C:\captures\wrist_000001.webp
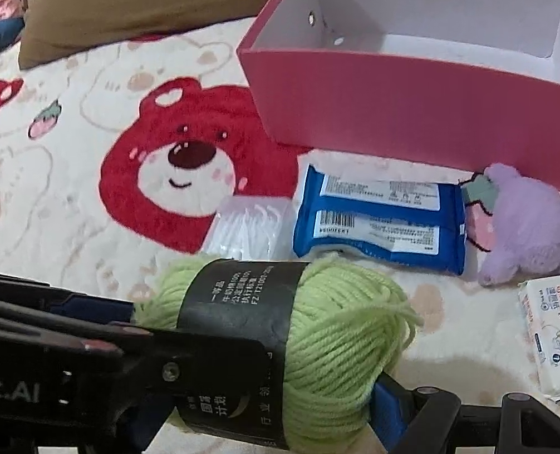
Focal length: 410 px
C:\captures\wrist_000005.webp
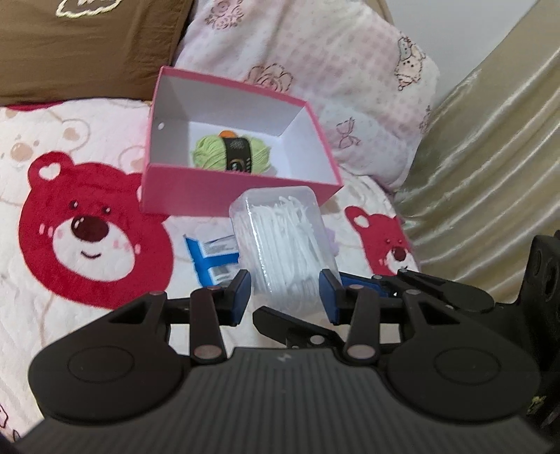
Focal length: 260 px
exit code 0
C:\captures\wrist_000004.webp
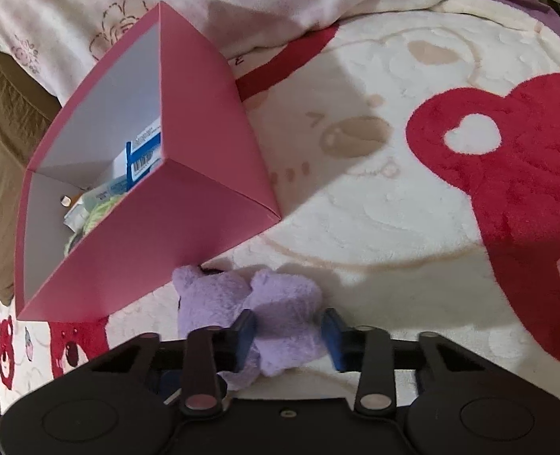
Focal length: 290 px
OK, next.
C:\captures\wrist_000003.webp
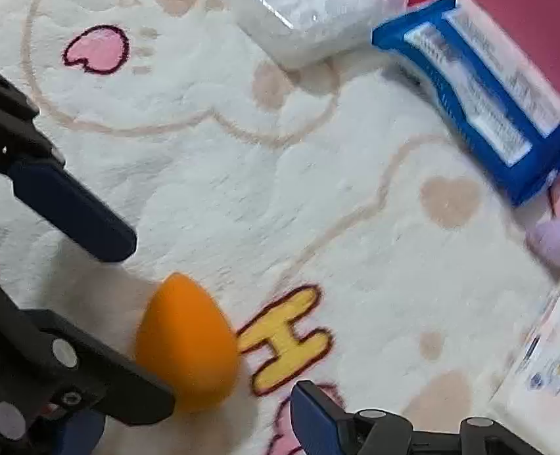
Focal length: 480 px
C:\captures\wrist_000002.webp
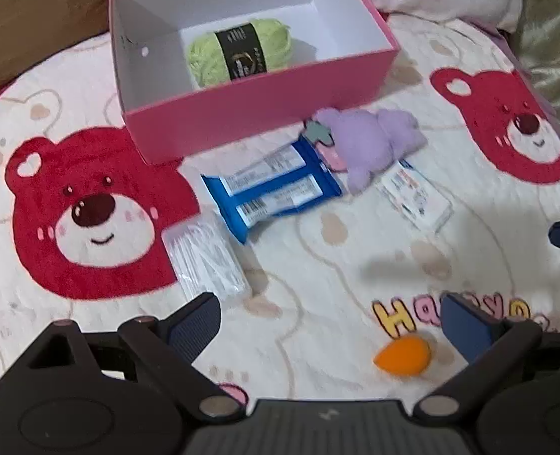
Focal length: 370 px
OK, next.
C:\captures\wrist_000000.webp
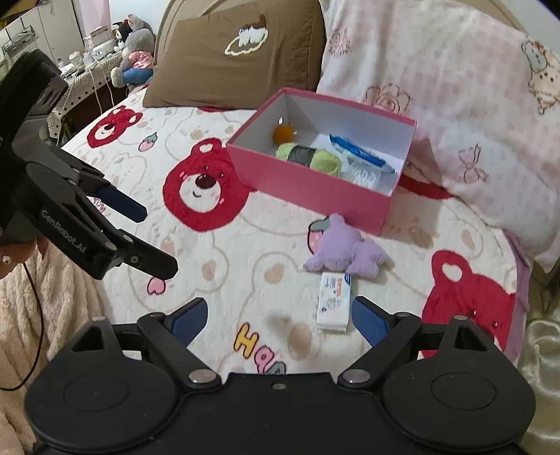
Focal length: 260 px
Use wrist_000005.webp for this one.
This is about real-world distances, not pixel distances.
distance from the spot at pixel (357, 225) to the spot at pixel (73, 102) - 606 mm
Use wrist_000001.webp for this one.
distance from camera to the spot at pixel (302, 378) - 114 mm
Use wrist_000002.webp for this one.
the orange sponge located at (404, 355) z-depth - 310 mm
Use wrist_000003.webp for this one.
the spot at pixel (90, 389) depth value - 107 mm
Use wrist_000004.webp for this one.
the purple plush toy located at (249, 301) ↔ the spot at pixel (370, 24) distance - 245 mm
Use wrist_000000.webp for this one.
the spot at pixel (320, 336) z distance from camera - 334 mm
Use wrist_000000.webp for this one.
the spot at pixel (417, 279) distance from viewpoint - 354 mm
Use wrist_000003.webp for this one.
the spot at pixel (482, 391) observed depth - 212 mm
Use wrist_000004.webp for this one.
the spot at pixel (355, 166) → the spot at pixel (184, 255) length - 132 mm
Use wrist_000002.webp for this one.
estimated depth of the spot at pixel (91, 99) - 411 mm
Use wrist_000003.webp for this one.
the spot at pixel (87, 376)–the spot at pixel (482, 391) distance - 183 mm
